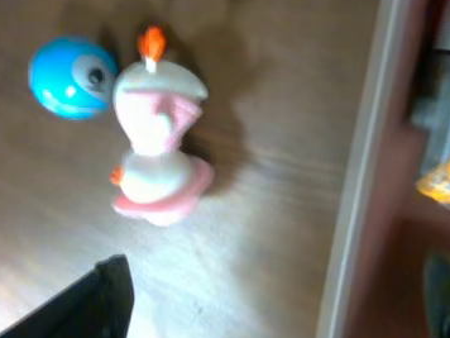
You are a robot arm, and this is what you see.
(1) Nearer to the end effector: the pink-and-white toy seen at (162, 177) or the blue ball seen at (72, 66)? Reply in plain English.
Solution: The closer one is the pink-and-white toy.
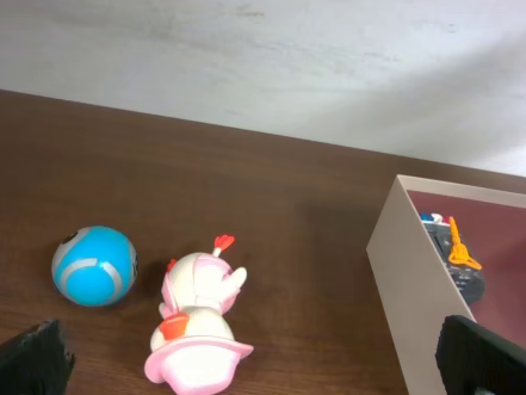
(2) Nearer to the end effector: the blue ball seen at (96, 254) or the pink-and-white toy seen at (197, 355)? Reply in plain English.
Solution: The closer one is the pink-and-white toy.
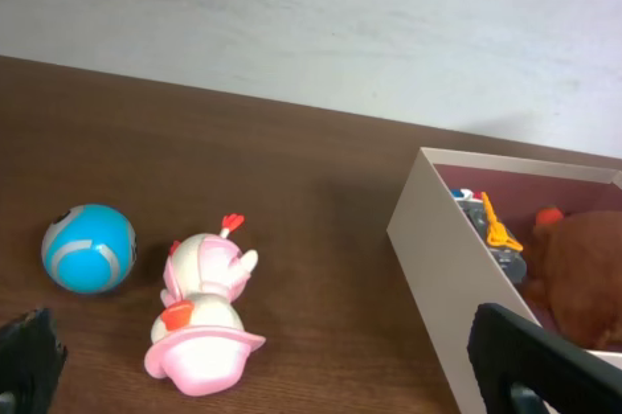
(3) Nearer to the end effector: the pink-and-white toy seen at (203, 347) or the brown plush seen at (608, 267)? Reply in plain English.
Solution: The closer one is the pink-and-white toy.
